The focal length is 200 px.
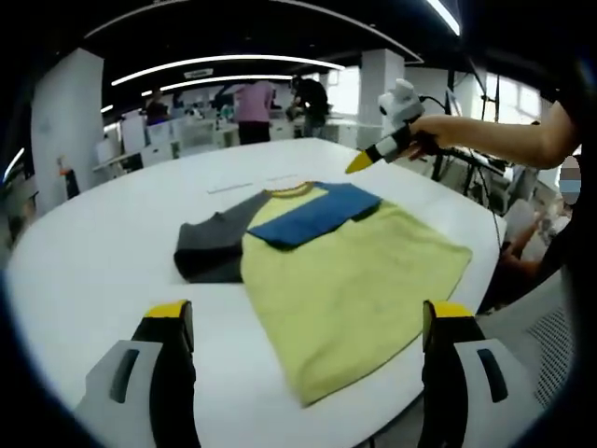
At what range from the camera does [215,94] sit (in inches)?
189.93

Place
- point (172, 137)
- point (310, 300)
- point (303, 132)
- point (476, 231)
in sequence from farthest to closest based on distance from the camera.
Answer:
point (303, 132)
point (172, 137)
point (476, 231)
point (310, 300)

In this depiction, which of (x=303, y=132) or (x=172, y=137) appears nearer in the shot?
(x=172, y=137)

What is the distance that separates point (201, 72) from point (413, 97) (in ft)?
22.391

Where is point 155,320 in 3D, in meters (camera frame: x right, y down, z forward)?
(-0.075, 0.050, 0.067)

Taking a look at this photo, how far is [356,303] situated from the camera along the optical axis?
0.720ft

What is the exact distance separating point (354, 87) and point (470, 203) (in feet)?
18.190

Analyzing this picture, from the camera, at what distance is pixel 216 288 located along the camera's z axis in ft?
0.764

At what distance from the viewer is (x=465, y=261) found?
0.274 metres

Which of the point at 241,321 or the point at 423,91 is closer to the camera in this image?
the point at 241,321

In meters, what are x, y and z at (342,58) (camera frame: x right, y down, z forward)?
(1.004, -4.505, 4.134)

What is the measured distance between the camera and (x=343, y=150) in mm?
937

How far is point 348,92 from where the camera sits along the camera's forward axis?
15.728 feet

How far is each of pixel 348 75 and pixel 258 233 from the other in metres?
6.126

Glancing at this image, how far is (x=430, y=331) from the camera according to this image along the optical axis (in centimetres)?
6.8

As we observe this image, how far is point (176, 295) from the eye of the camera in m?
0.213

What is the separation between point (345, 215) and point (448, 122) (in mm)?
265

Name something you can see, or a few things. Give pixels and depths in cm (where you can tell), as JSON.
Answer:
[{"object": "grey sleeve", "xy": [210, 247], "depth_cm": 28.8}, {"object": "white round table", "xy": [92, 252]}, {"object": "T-shirt", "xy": [354, 281], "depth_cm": 25.1}]
